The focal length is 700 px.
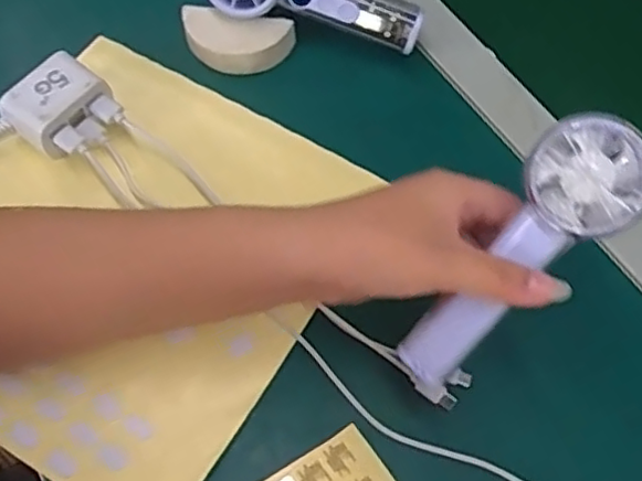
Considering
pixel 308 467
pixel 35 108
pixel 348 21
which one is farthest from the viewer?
pixel 348 21

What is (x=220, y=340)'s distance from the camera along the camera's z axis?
406 millimetres

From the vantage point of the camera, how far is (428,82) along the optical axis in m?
0.488

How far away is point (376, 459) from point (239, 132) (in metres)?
0.225

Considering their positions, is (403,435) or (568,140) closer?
(568,140)

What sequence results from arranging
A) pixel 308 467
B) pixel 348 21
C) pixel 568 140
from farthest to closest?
pixel 348 21
pixel 308 467
pixel 568 140

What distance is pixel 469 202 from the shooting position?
347mm

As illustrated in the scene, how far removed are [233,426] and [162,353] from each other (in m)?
0.061

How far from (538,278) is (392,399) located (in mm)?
119

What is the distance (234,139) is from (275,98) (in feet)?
0.205

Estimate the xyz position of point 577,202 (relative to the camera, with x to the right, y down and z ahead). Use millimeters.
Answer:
(118, -18, 321)

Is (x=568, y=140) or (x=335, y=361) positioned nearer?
(x=568, y=140)

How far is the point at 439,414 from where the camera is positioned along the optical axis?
1.279 ft

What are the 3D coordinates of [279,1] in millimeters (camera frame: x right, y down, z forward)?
(-29, -163, 475)

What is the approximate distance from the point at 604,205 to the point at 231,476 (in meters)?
0.232

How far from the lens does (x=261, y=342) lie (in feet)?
1.323

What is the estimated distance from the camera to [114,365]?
401mm

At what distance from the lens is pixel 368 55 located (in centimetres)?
49.0

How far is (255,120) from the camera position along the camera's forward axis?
465 mm

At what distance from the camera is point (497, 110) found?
478mm

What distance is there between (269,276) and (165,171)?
0.166 metres

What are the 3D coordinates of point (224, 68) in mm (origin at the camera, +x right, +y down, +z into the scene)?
(-68, -121, 492)

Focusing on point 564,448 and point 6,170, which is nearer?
point 564,448
